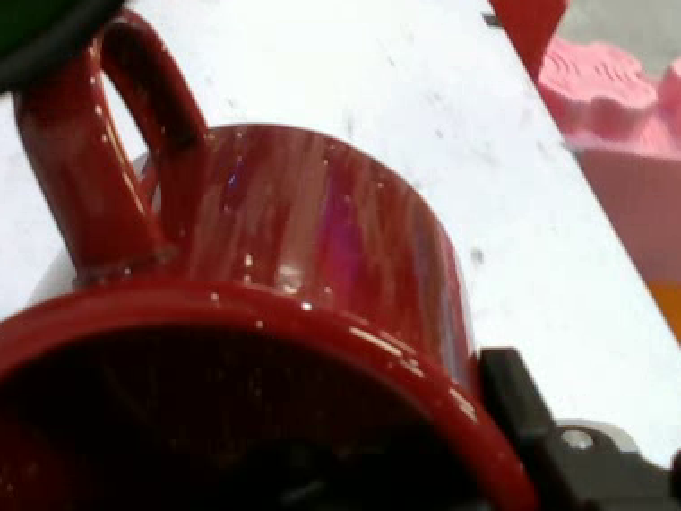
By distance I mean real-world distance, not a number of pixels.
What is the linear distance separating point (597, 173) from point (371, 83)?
0.54 meters

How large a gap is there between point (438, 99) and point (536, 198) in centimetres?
8.3

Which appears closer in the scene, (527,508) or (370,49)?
(527,508)

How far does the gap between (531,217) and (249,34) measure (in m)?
0.18

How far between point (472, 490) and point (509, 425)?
0.02 meters

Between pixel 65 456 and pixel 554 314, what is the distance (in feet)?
0.94

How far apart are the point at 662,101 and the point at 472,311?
765 mm

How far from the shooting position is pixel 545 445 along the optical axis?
0.14m

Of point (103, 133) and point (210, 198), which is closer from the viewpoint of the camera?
point (103, 133)

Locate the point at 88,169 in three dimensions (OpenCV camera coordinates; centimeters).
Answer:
(-3.1, -1.1, 13.1)

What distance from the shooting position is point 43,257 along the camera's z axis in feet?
1.29

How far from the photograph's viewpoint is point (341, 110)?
514 millimetres

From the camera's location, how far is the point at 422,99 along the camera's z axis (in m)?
0.54

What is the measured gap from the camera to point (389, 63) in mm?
559

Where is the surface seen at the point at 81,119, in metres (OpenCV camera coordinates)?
(-0.032, -0.017, 0.131)

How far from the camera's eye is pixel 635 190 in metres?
1.05

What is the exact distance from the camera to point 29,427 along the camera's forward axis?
0.17 meters

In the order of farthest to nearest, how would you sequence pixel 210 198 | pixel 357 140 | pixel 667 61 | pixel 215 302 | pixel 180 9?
pixel 667 61 > pixel 180 9 > pixel 357 140 > pixel 210 198 > pixel 215 302

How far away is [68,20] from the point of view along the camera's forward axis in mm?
126

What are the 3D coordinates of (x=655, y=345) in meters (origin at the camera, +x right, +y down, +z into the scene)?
(0.121, 0.034, 0.429)

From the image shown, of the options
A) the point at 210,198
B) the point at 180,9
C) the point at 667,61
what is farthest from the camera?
the point at 667,61

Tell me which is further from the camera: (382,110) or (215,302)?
(382,110)

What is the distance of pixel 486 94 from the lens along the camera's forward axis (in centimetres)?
55.5
